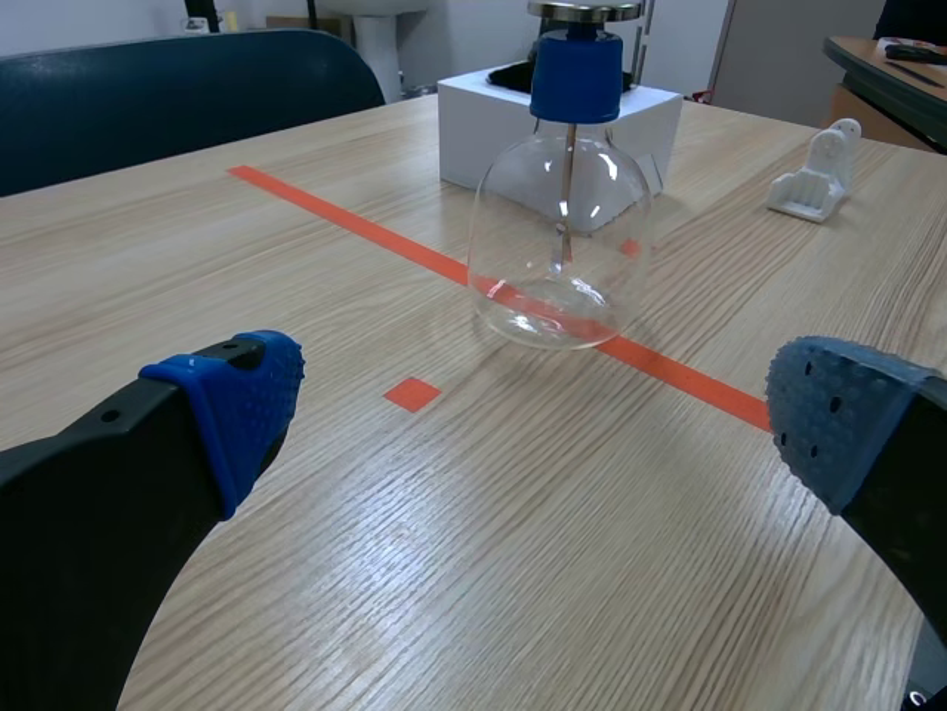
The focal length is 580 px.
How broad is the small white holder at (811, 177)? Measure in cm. 4.4
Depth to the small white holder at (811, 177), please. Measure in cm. 45.5
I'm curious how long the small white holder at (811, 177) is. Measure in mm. 81
